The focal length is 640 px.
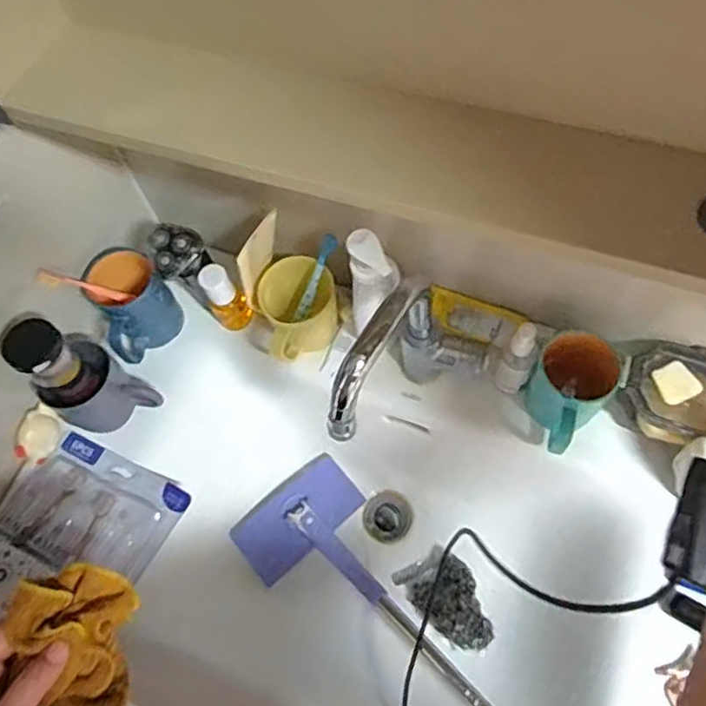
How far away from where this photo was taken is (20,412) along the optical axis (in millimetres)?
722

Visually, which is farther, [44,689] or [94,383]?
[94,383]

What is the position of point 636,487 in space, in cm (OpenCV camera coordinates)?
(30.9, 14.4, 71.0)

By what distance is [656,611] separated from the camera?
64.9 centimetres

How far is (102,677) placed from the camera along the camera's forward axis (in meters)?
0.471

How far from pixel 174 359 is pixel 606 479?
20.79 inches

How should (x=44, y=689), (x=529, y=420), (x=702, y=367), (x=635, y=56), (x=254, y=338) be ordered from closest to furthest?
(x=44, y=689)
(x=635, y=56)
(x=702, y=367)
(x=529, y=420)
(x=254, y=338)

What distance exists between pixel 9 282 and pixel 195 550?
1.229 feet

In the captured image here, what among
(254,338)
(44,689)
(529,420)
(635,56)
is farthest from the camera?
(254,338)

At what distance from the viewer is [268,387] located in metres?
0.829

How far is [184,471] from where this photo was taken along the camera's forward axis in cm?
80.7

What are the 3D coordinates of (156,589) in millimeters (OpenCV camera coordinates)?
(-221, 264, 769)

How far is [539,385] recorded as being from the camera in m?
0.688

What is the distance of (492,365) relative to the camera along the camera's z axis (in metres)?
0.719

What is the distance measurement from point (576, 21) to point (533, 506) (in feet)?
1.767

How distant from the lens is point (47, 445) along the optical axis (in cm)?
74.5

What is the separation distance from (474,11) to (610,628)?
0.607 meters

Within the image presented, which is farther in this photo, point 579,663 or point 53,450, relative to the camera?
point 53,450

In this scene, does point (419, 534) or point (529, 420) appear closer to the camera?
point (529, 420)

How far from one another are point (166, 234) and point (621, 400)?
53.8 centimetres

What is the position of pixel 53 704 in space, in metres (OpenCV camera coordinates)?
(-0.194, 0.226, 0.452)

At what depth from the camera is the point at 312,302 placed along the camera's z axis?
0.762m

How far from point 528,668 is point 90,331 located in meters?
0.621
